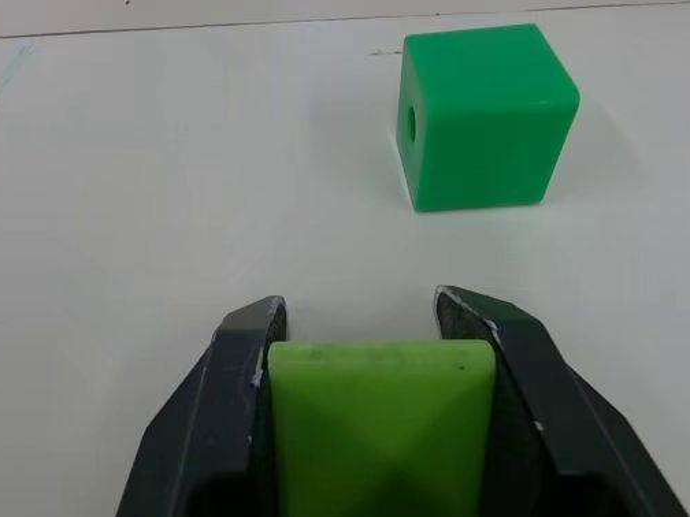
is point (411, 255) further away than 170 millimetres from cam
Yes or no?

no

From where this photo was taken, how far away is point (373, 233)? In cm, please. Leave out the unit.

12.3

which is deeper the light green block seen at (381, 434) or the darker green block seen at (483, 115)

darker green block

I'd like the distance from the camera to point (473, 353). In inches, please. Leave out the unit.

2.8

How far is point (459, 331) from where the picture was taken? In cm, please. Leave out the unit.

8.9

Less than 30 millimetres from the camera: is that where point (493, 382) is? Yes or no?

no

